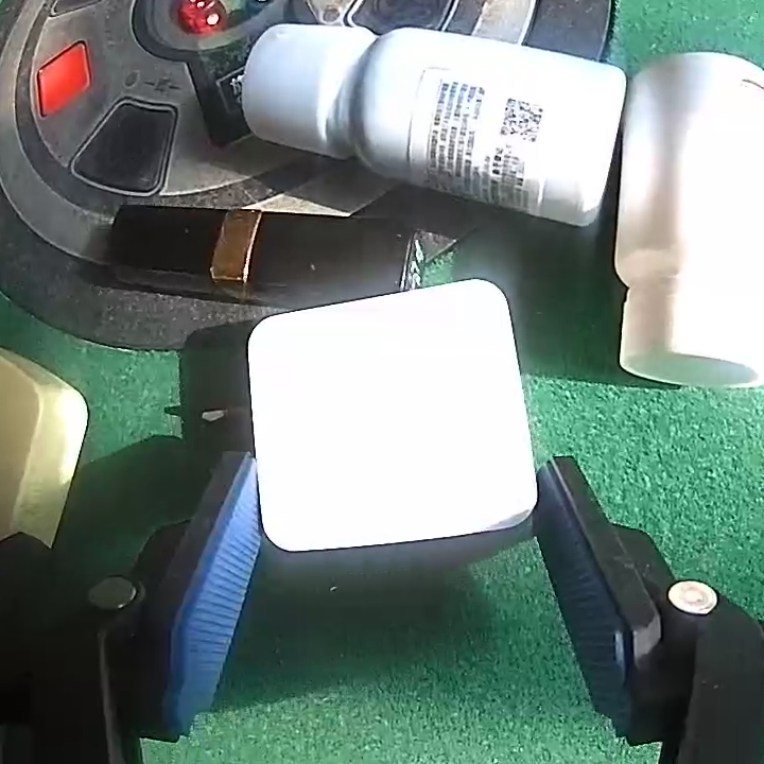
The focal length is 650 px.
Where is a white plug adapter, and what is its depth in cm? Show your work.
Pixel: (391, 412)
Edges: (253, 441), (524, 400)
Apparent size = sqrt((524 - 253)**2 + (441 - 400)**2) = 274 px
True size ~ 4.9 cm
Depth = focal length * true size / apparent size = 650 * 4.9 / 274 = 11.6 cm
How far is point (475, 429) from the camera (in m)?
0.11
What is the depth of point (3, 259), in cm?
17.2
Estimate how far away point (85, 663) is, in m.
0.06
